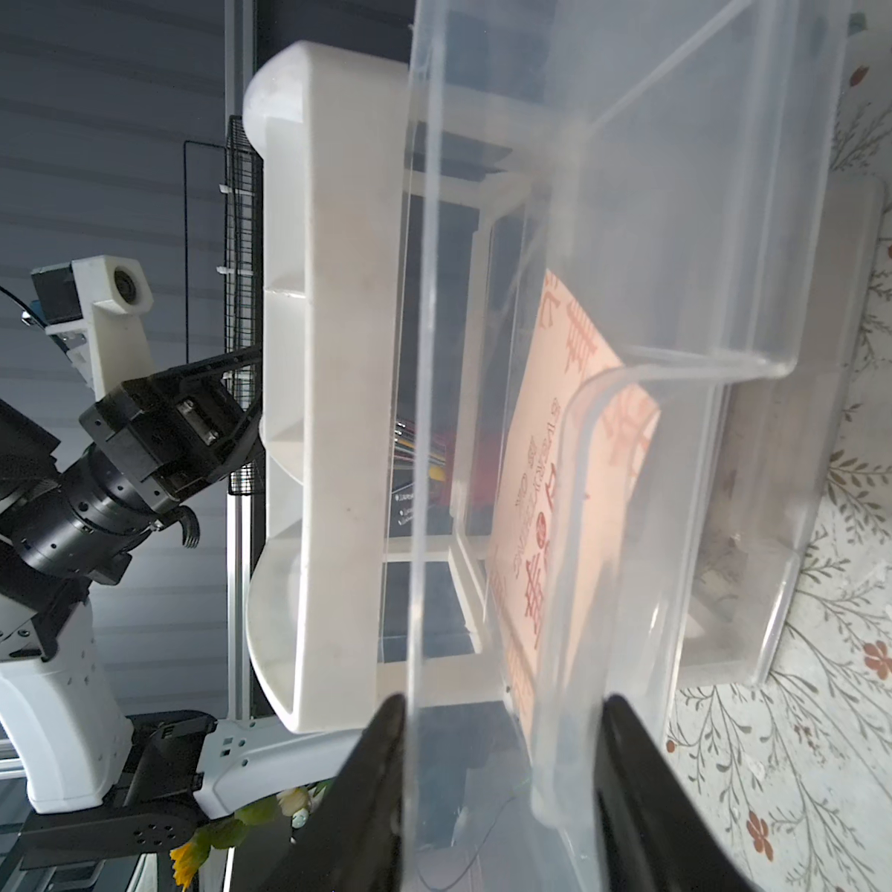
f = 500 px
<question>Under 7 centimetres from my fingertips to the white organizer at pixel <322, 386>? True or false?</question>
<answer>false</answer>
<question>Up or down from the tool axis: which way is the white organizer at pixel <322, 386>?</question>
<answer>up</answer>
